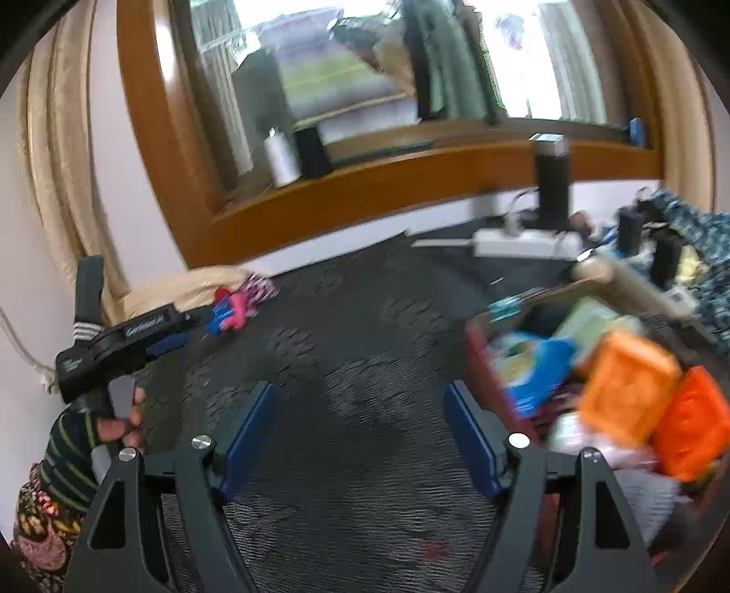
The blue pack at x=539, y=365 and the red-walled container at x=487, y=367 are 4 cm apart.
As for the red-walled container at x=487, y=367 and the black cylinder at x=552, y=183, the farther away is the black cylinder.
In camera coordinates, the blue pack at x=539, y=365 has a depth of 16 cm.
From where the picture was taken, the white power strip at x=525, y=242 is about 38 cm away.
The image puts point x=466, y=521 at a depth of 14 cm.
